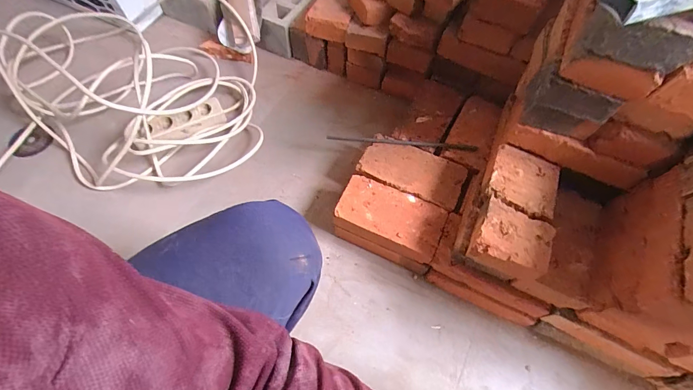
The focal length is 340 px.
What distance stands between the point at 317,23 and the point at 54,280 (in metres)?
0.751

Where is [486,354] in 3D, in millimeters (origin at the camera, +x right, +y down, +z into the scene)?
(243, 278, 597)

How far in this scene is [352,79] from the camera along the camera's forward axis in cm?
90.6

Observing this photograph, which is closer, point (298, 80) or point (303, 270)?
point (303, 270)

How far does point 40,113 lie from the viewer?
68.7 centimetres

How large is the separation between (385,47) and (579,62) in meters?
0.472

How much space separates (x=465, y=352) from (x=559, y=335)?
0.159 meters

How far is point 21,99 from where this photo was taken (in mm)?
692

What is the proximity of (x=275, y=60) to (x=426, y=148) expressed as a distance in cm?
46.4

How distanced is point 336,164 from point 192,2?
20.67 inches

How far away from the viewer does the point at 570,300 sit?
508mm

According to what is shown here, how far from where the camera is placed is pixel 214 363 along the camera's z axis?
0.767 feet

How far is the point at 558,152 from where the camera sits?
534 millimetres

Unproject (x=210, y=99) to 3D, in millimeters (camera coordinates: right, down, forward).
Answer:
(-304, -213, 763)

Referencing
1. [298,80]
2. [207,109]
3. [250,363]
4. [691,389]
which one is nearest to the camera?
[250,363]

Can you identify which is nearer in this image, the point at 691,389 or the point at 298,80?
the point at 691,389

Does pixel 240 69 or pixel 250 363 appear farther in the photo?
pixel 240 69

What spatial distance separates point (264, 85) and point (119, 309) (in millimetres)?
747

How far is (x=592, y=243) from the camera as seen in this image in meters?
0.539

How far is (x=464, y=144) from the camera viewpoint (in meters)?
0.689

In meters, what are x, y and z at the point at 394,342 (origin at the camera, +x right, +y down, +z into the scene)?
(0.083, 0.258, 0.599)

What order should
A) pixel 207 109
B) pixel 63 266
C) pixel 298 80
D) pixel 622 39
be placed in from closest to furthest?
pixel 63 266 < pixel 622 39 < pixel 207 109 < pixel 298 80

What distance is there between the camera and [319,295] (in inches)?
24.75
